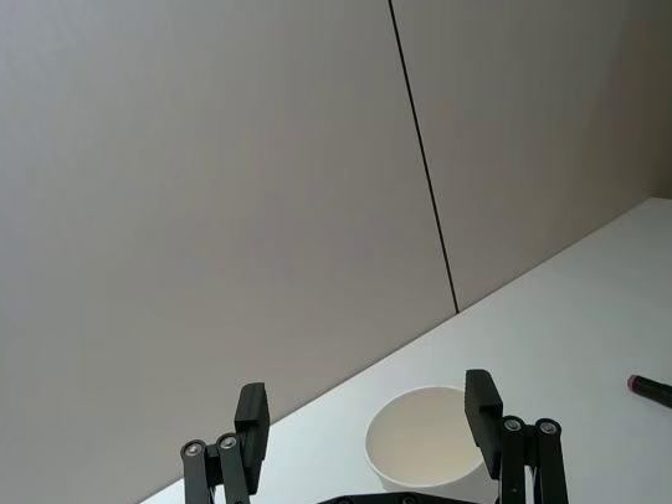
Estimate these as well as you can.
Tell me how far into the scene the surface at (x=579, y=450) sits, measured from the camera.
A. 70.2 centimetres
B. 40.0 centimetres

B

Which sits further from the lens, the surface at (x=1, y=178) or the surface at (x=554, y=333)?
A. the surface at (x=1, y=178)
B. the surface at (x=554, y=333)

B

Need depth of the pen holder at (x=425, y=443) from the camera.
A. 350.3 centimetres
B. 34.7 centimetres
C. 75.0 centimetres
D. 162.1 centimetres

B

Work out how far the surface at (x=158, y=381) is from the camera's viewpoint.
A. 86.5 centimetres
B. 25.0 centimetres
C. 46.5 centimetres
D. 161.1 centimetres

C

what's the real distance the pen holder at (x=425, y=443) to the surface at (x=3, y=325)
A. 33.9 centimetres
B. 16.3 centimetres

A

Under 40 centimetres from the camera, the surface at (x=639, y=61)?
A. Yes
B. No

B

Range to the surface at (x=3, y=325)?
A. 39.3 centimetres
B. 19.8 centimetres

A

